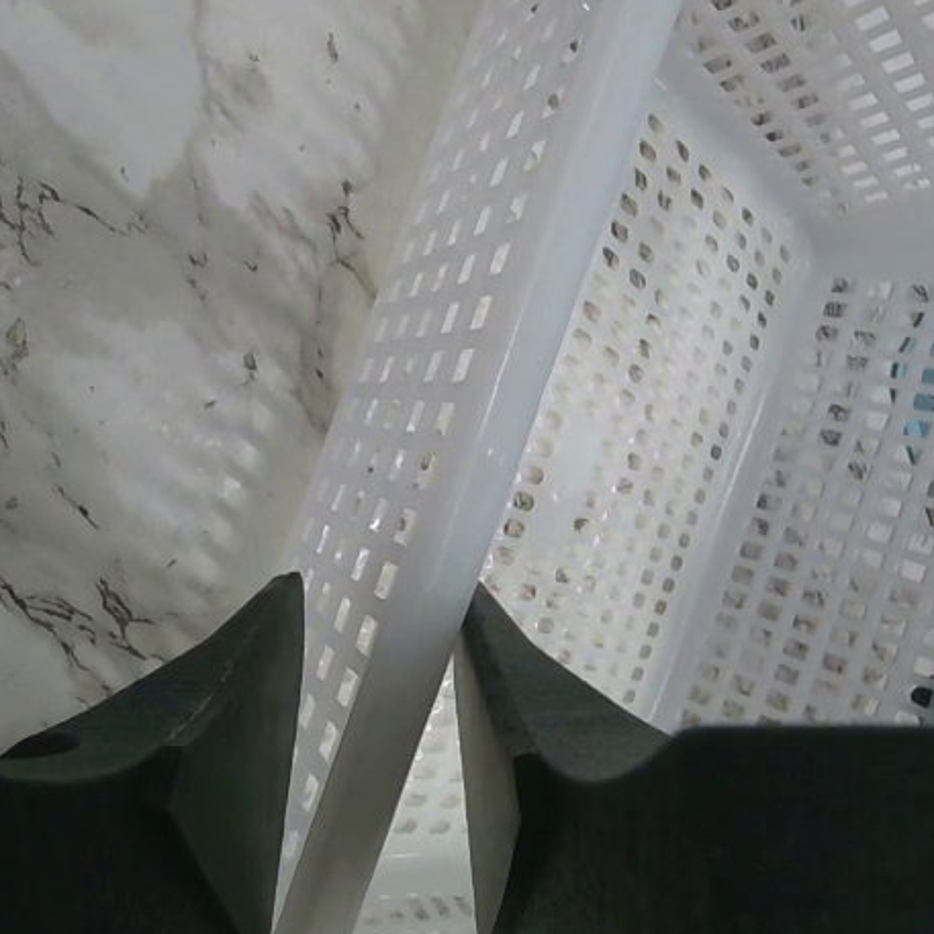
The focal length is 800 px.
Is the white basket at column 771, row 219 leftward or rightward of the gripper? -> Right
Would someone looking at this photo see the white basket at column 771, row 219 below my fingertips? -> No
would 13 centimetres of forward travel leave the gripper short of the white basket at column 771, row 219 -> Yes
